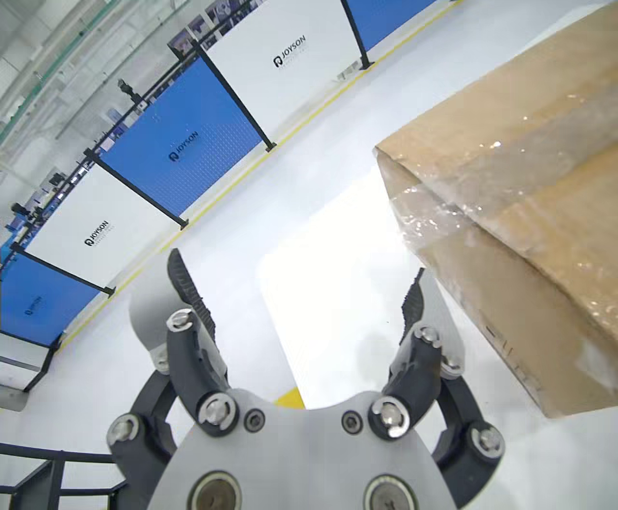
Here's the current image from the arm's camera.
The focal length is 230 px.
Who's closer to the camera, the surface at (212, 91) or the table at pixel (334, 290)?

the table at pixel (334, 290)

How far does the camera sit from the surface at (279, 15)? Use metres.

about 2.005 metres

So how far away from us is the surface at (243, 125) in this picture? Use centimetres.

about 247.0 centimetres

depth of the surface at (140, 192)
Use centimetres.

about 245.6 centimetres

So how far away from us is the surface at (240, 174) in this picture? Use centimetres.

about 274.5 centimetres

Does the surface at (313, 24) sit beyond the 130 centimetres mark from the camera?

yes

